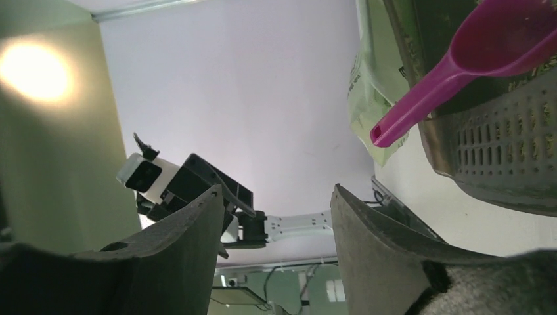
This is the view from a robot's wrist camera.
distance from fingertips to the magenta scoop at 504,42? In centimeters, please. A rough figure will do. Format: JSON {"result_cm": 19}
